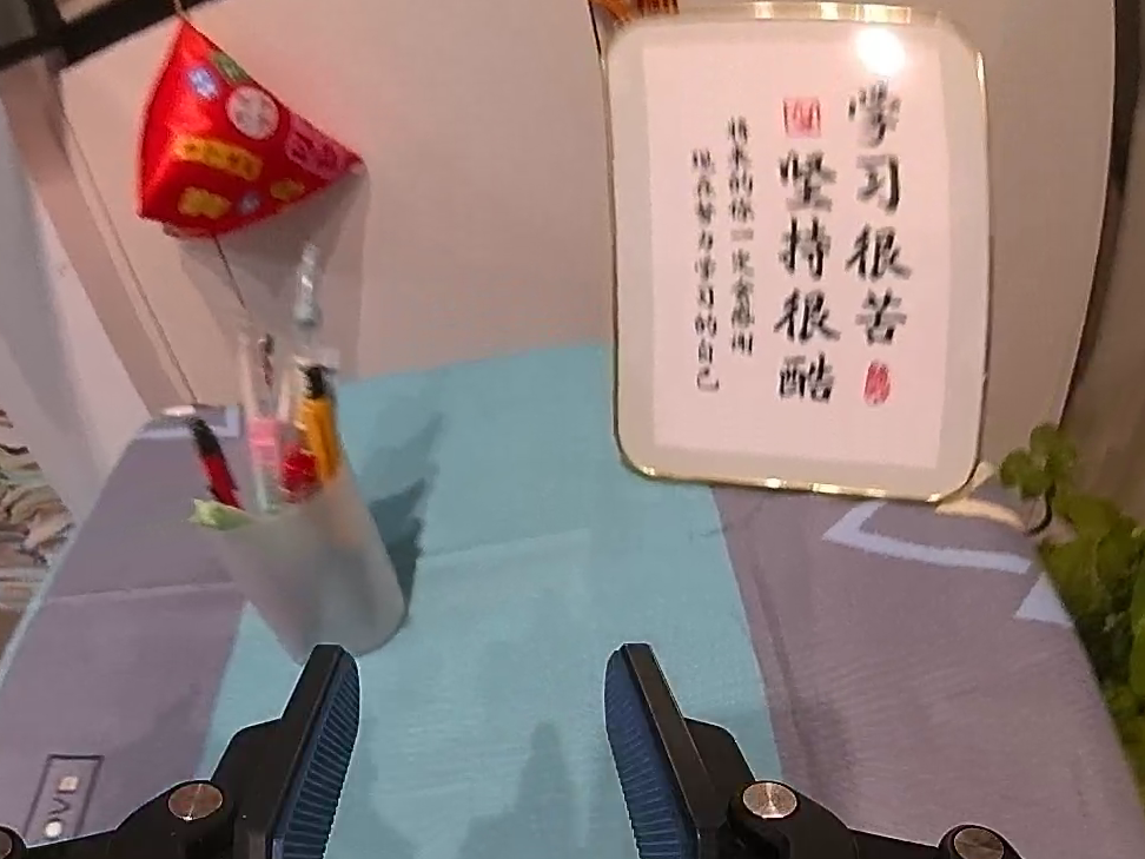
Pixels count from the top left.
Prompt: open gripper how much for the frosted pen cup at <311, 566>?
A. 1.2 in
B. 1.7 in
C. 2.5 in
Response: C.

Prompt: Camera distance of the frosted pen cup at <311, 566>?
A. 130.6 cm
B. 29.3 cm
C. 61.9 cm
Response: B.

